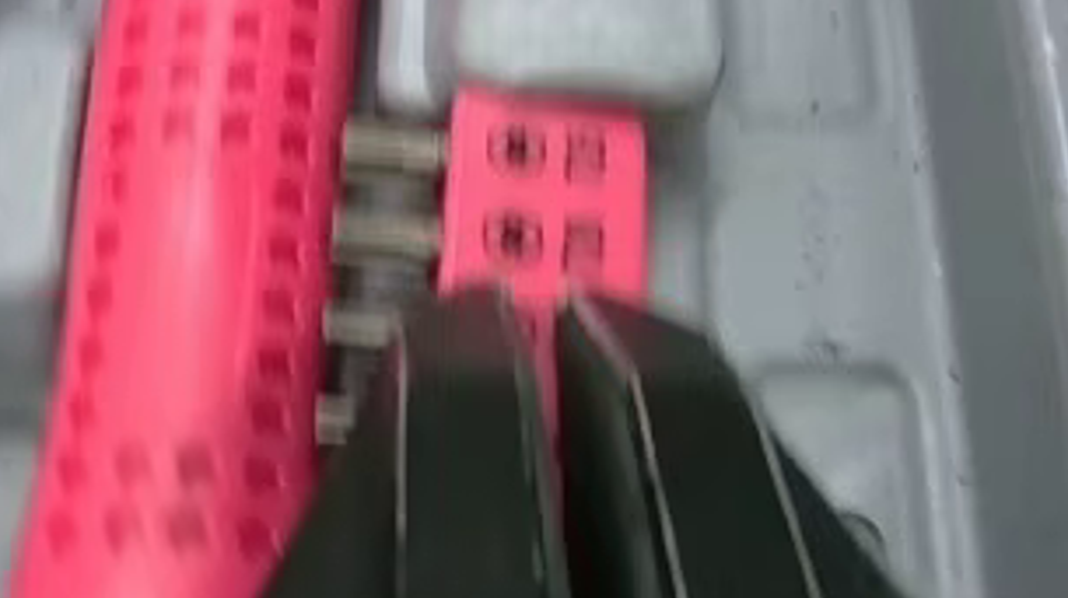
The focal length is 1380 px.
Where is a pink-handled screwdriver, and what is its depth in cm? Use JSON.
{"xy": [201, 173], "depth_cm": 10.8}
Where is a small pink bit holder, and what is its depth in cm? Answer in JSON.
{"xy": [530, 190], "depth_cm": 11.1}
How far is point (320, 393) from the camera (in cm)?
11.1
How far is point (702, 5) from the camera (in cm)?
11.7
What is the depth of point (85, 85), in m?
0.12
